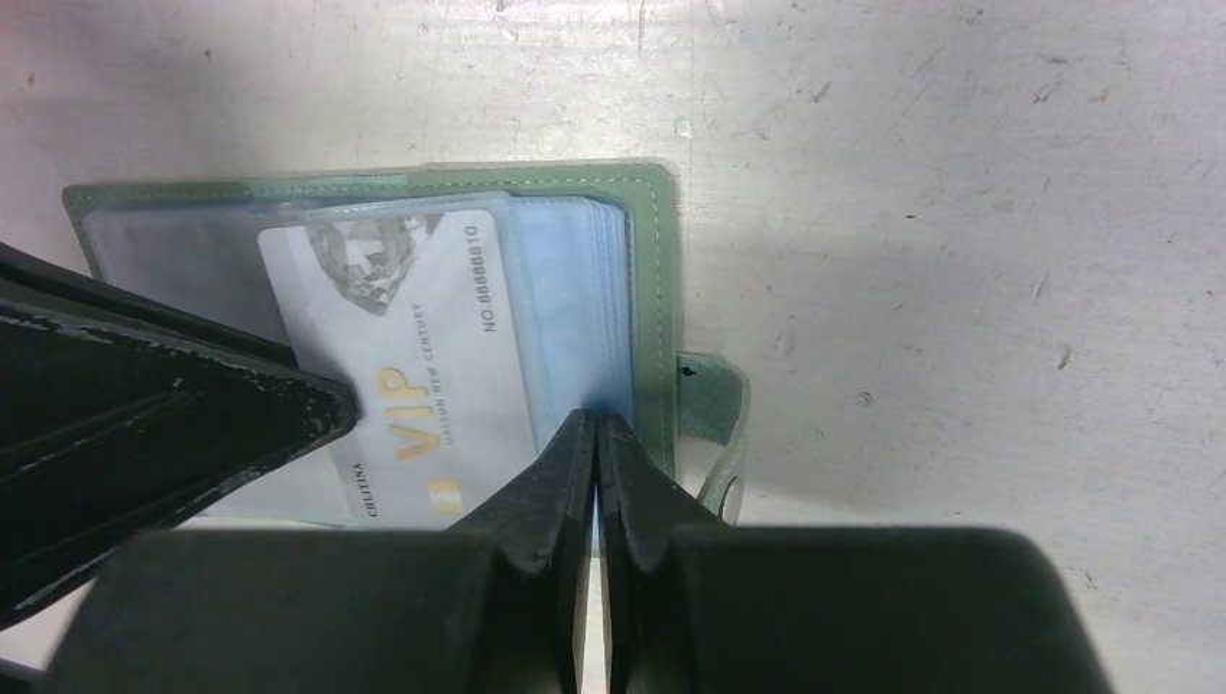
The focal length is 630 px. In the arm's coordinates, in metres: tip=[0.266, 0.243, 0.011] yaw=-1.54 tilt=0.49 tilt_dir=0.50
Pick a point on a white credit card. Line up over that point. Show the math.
White credit card: at (389, 282)
Where the gripper would land: (601, 409)
Offset right in the image ≈ -0.046 m
Offset up in the image ≈ 0.033 m
Image right, in the arm's axes = (cos(yaw), sin(yaw)) = (cos(-1.54), sin(-1.54)) = (0.031, -1.000)
Image up, in the arm's axes = (-sin(yaw), cos(yaw)) = (1.000, 0.031)
Move = offset right × image right + offset up × image up = -0.046 × (0.031, -1.000) + 0.033 × (1.000, 0.031) = (0.032, 0.047) m
New position = tip + move = (0.266, 0.243) + (0.032, 0.047) = (0.298, 0.290) m
Distance to move = √(0.032² + 0.047²) = 0.057 m
Lined up before moving (within 0.02 m)? 0.057 ≥ 0.02, so no
